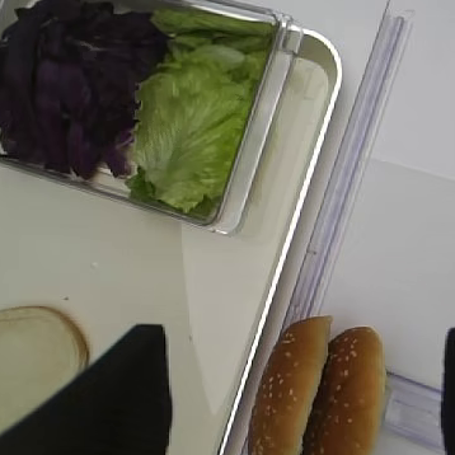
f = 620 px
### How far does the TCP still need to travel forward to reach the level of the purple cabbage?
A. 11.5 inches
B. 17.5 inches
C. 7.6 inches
A.

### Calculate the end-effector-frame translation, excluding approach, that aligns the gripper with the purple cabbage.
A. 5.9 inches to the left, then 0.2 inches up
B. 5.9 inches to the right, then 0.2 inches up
A.

